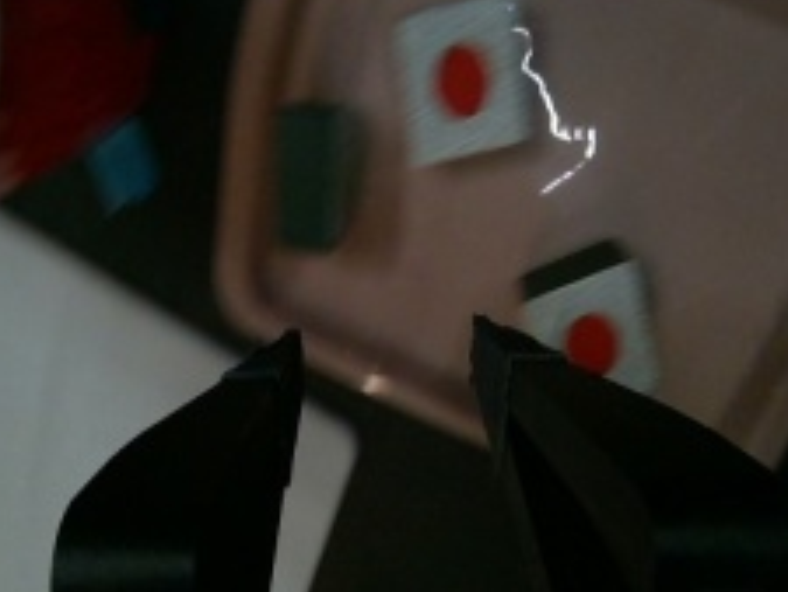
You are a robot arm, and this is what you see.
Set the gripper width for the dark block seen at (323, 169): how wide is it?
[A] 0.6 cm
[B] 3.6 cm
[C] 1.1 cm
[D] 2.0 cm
B
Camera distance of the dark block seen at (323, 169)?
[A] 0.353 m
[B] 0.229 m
B
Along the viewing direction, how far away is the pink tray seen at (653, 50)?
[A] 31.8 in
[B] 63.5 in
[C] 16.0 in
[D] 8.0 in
D
